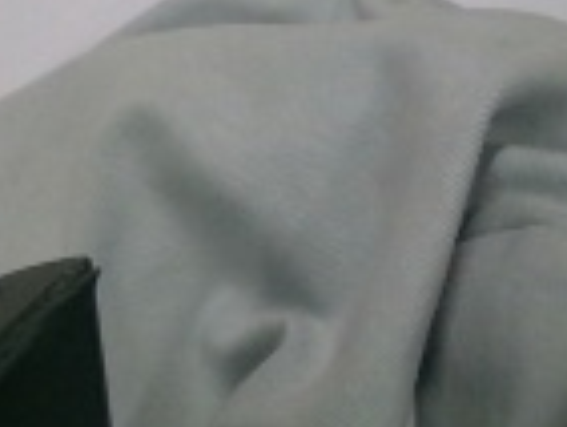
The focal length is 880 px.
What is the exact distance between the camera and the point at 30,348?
80mm

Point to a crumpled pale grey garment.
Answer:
[384, 288]

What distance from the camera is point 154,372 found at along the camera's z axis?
0.516 feet

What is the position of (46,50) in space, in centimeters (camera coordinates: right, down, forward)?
(-7.1, -4.9, 27.7)

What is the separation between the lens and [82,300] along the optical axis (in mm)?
91

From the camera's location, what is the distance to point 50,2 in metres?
0.283

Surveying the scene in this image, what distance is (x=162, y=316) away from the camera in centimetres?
15.7

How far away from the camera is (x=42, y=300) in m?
0.087

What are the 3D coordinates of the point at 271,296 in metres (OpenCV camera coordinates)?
(-0.001, 0.013, 0.142)

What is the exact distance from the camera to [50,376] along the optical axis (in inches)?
3.31

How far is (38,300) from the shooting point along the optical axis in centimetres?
8.6
